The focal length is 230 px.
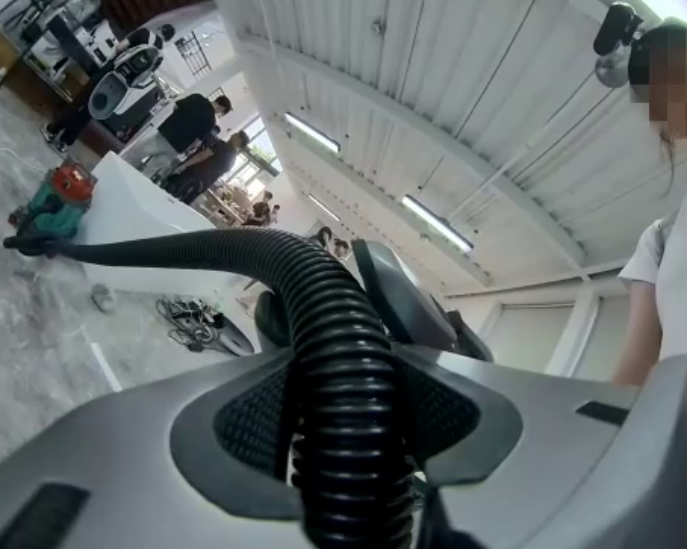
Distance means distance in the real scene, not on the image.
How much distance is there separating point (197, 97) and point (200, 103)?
9.7cm

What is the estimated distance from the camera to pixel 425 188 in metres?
2.988

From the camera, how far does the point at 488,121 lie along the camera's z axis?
1.538 metres

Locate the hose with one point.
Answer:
(341,389)

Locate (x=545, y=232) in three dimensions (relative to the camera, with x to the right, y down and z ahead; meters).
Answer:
(2.018, -0.349, 1.832)

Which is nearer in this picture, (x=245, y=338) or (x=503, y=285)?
(x=245, y=338)

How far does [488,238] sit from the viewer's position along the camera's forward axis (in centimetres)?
289.8

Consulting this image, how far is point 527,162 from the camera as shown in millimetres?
1590

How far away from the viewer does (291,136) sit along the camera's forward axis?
3.744 meters

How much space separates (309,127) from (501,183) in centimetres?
278.4

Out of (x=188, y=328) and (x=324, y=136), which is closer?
(x=188, y=328)

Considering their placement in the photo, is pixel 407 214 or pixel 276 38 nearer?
pixel 276 38

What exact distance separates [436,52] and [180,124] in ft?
8.647

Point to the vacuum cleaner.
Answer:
(58, 195)

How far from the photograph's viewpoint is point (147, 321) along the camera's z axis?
1211mm

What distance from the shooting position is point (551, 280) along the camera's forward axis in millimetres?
2310

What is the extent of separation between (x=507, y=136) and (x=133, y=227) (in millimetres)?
2827

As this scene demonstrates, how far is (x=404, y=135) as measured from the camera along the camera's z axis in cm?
238.6

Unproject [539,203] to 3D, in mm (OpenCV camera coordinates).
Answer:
(1991, -646, 1831)
